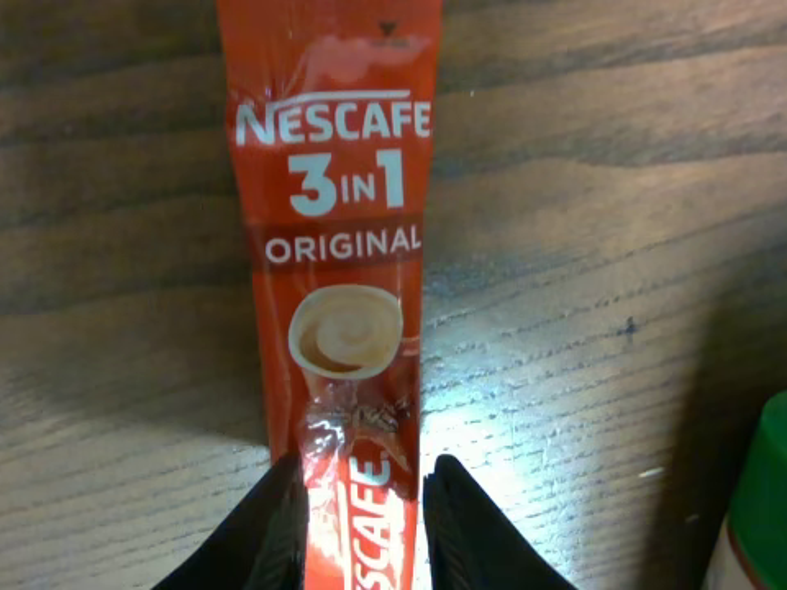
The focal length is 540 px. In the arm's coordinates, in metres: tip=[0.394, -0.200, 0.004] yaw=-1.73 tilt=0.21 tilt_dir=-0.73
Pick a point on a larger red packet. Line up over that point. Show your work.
Larger red packet: at (330, 58)
Where the gripper would land: (356, 483)
Gap right in the picture ≈ -0.005 m
Gap up in the picture ≈ 0.070 m
Picture right, in the arm's axes = (cos(yaw), sin(yaw)) = (cos(-1.73), sin(-1.73)) = (-0.159, -0.987)
Picture up, in the arm's axes = (-sin(yaw), cos(yaw)) = (0.987, -0.159)
Move = gap right × picture right + gap up × picture up = -0.005 × (-0.159, -0.987) + 0.070 × (0.987, -0.159) = (0.070, -0.006) m
Target = tip + move = (0.394, -0.200) + (0.070, -0.006) = (0.464, -0.206) m
Length of the move = √(0.070² + (-0.006)²) = 0.070 m
Lined up before moving (within 0.02 m)? 0.070 ≥ 0.02, so no
